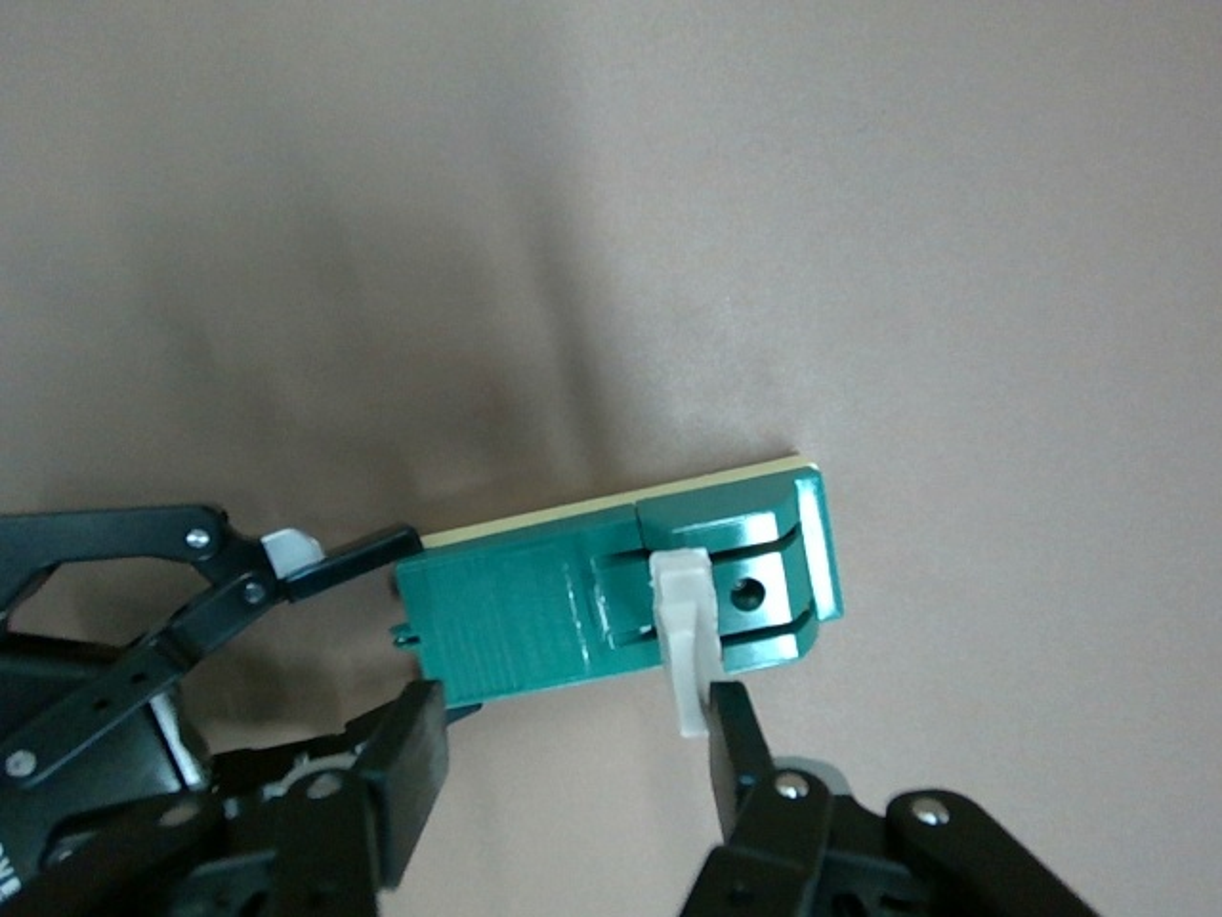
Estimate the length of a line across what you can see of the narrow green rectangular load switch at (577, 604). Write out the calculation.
Physical span: about 12.3 cm
Endpoints: (398, 643), (831, 550)
Span in the image = sqrt((831 - 398)^2 + (643 - 550)^2) = 443 px
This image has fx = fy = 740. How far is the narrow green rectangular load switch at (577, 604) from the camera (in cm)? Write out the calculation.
Depth = focal length * physical span / span in the image = 740 * 12.3 / 443 = 20.5 cm
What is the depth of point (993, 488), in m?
0.231
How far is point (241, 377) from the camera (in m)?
0.218
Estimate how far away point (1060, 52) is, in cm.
21.2
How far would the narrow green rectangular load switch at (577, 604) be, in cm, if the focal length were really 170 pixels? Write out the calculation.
Depth = focal length * physical span / span in the image = 170 * 12.3 / 443 = 4.7 cm
